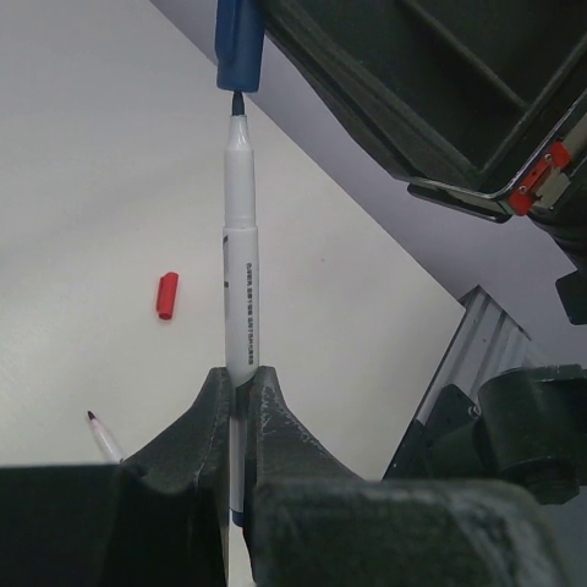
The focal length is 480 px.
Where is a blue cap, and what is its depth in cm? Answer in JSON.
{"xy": [239, 43], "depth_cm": 11.7}
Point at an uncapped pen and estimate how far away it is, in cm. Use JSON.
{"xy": [107, 438], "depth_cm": 30.3}
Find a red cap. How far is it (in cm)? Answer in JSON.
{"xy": [166, 295], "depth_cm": 38.1}
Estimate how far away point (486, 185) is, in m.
0.125
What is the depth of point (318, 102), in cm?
63.3
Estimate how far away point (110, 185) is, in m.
0.427
